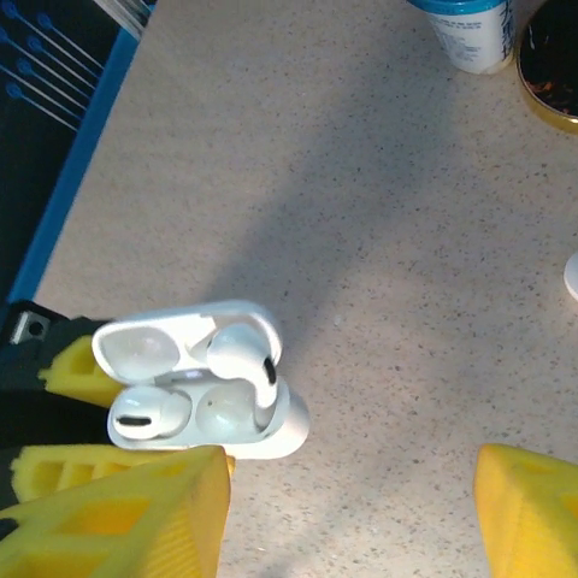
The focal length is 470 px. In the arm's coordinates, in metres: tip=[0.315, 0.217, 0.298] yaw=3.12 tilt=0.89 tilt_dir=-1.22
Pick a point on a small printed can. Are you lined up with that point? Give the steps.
Small printed can: pixel (475, 29)
Where the gripper would land if lowered vertically: (514, 464)
Error right in the image: about 0.020 m, ignoring height (the point only appears left of the landing spot because of the viewpoint)
Error up in the image: about 0.329 m
Image right, in the arm's axes = (cos(yaw), sin(yaw)) = (cos(3.12), sin(3.12)) = (-1.000, 0.022)
Image up, in the arm's axes = (-sin(yaw), cos(yaw)) = (-0.022, -1.000)
Move = error right * image right + error up * image up = 0.020 * (-1.000, 0.022) + 0.329 * (-0.022, -1.000) = (-0.027, -0.329) m
Goal = tip + move = (0.315, 0.217) + (-0.027, -0.329) = (0.288, -0.112) m
Distance to move = sqrt((-0.027)^2 + (-0.329)^2) = 0.330 m
Lined up (within 0.02 m)? 0.330 >= 0.02, so no
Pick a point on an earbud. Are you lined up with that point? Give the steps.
Earbud: pixel (145, 412)
Where the gripper would land if lowered vertically: (514, 464)
Error right in the image: about -0.068 m
Error up in the image: about 0.016 m
Image right, in the arm's axes = (cos(yaw), sin(yaw)) = (cos(3.12), sin(3.12)) = (-1.000, 0.022)
Image up, in the arm's axes = (-sin(yaw), cos(yaw)) = (-0.022, -1.000)
Move = error right * image right + error up * image up = -0.068 * (-1.000, 0.022) + 0.016 * (-0.022, -1.000) = (0.068, -0.017) m
Goal = tip + move = (0.315, 0.217) + (0.068, -0.017) = (0.383, 0.200) m
Distance to move = sqrt(0.068^2 + (-0.017)^2) = 0.070 m
Lined up (within 0.02 m)? 0.070 >= 0.02, so no
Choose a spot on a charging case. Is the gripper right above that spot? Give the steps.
Charging case: pixel (155, 348)
Where the gripper would land if lowered vertically: (514, 464)
Error right in the image: about -0.067 m
Error up in the image: about 0.034 m
Image right, in the arm's axes = (cos(yaw), sin(yaw)) = (cos(3.12), sin(3.12)) = (-1.000, 0.022)
Image up, in the arm's axes = (-sin(yaw), cos(yaw)) = (-0.022, -1.000)
Move = error right * image right + error up * image up = -0.067 * (-1.000, 0.022) + 0.034 * (-0.022, -1.000) = (0.066, -0.035) m
Goal = tip + move = (0.315, 0.217) + (0.066, -0.035) = (0.381, 0.182) m
Distance to move = sqrt(0.066^2 + (-0.035)^2) = 0.075 m
Lined up (within 0.02 m)? 0.075 >= 0.02, so no
